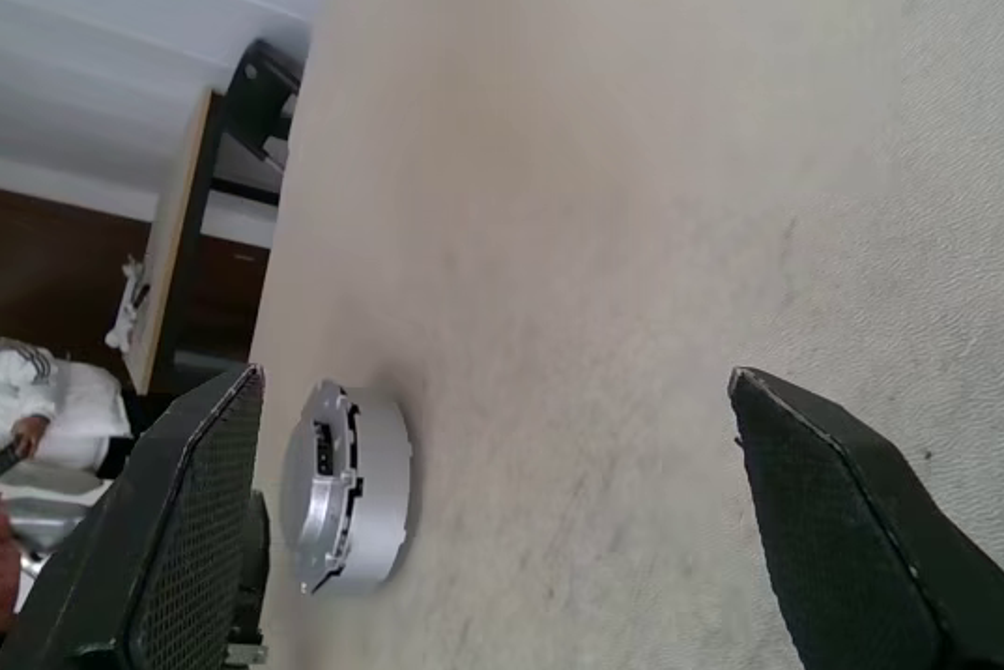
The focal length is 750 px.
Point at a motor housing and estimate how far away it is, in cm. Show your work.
Position in the image: (343, 481)
Edge pixels: (346, 388), (346, 594)
Span in pixels = 594 - 388 = 206 px
Actual span ~ 9.2 cm
Distance = focal length * actual span / span in pixels = 750 * 9.2 / 206 = 33.5 cm
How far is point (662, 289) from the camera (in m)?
0.205
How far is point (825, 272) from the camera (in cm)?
16.1
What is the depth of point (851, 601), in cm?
7.4
